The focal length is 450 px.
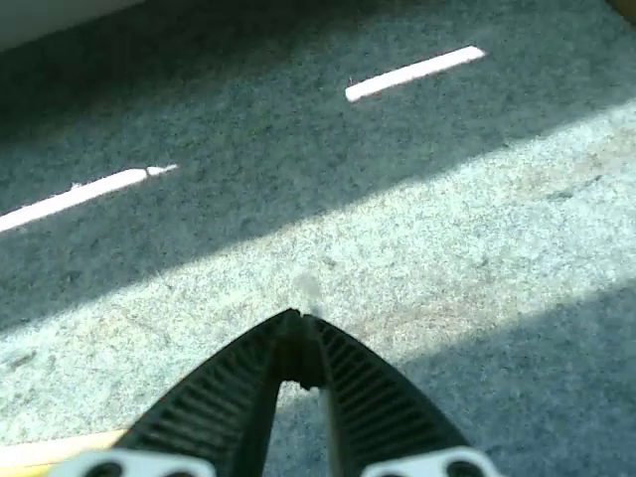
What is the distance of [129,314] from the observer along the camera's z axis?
0.756 ft

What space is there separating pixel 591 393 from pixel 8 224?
320 millimetres

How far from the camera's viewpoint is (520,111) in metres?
0.256

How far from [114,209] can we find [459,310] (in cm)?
20.0

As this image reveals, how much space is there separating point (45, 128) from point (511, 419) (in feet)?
1.067

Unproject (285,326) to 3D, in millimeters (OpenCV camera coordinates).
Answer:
(-12, 24, 121)

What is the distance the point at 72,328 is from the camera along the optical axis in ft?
0.759

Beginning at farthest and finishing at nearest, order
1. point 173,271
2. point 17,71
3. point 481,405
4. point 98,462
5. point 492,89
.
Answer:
point 17,71 > point 492,89 > point 173,271 > point 481,405 > point 98,462

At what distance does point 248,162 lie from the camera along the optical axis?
264 millimetres

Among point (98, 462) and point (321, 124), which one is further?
point (321, 124)

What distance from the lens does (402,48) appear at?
0.290m

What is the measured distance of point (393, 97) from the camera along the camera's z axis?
272 mm

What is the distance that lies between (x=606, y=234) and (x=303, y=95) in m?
0.185

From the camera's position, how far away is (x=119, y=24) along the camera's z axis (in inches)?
13.42

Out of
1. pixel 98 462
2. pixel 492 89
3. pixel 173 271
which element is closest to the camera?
pixel 98 462

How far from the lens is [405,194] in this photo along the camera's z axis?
0.791 feet

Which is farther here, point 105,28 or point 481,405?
point 105,28

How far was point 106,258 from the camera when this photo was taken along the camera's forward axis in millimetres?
248

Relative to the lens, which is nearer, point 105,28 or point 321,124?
point 321,124

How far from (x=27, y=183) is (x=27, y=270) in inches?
2.52

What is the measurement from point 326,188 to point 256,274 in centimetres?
6.2

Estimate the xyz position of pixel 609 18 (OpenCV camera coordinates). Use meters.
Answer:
(0.175, -0.138, 0.278)

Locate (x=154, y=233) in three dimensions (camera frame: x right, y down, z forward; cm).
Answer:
(-9.8, -0.3, 25.1)
